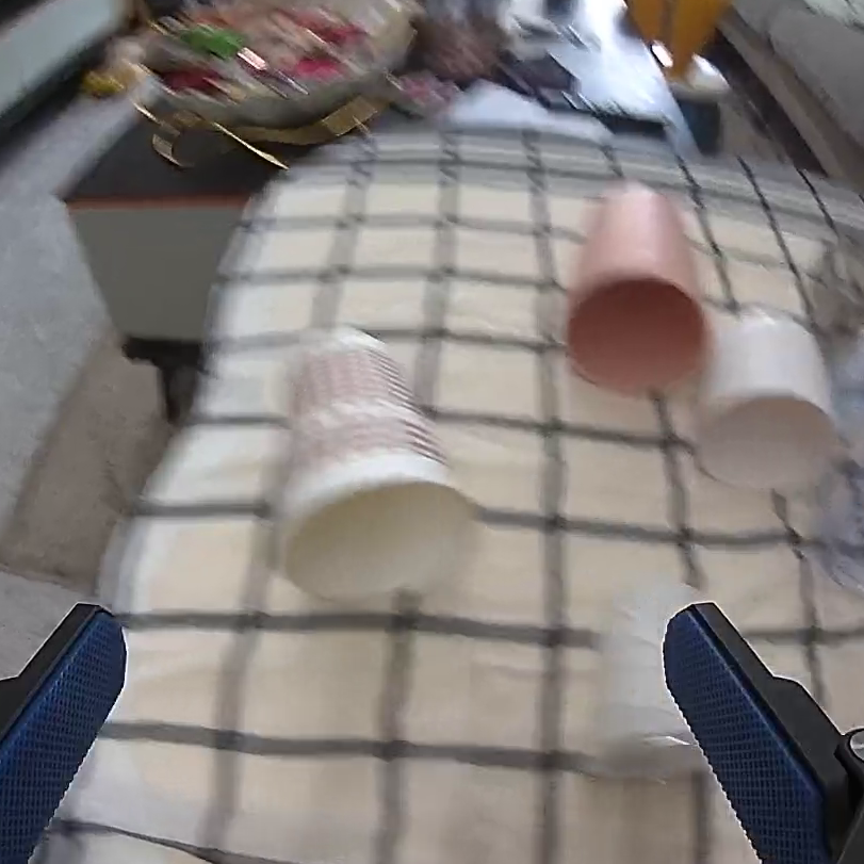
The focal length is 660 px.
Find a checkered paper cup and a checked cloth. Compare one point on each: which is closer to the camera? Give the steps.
Checkered paper cup: pixel (375, 516), depth ≈ 21.9 cm
Checked cloth: pixel (339, 843), depth ≈ 19.2 cm
Compare the depths: 19.2 < 21.9
Closer to the camera: checked cloth
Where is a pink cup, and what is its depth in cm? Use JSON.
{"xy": [635, 313], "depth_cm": 29.3}
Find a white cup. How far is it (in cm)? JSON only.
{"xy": [765, 400], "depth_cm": 23.9}
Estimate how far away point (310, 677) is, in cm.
23.3
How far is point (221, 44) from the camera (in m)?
0.577
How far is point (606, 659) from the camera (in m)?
0.234
